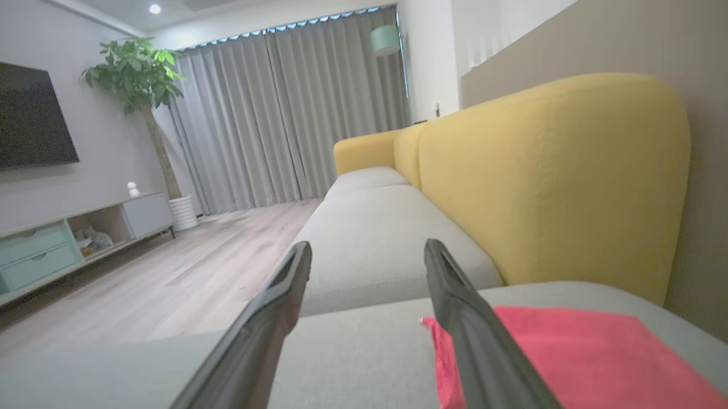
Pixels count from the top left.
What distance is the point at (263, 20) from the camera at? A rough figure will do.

~314cm

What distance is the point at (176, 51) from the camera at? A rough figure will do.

~310cm

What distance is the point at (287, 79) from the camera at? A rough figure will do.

~335cm

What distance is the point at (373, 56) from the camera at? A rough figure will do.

~328cm

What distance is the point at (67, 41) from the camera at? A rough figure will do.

~222cm

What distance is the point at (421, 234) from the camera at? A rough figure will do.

~74cm

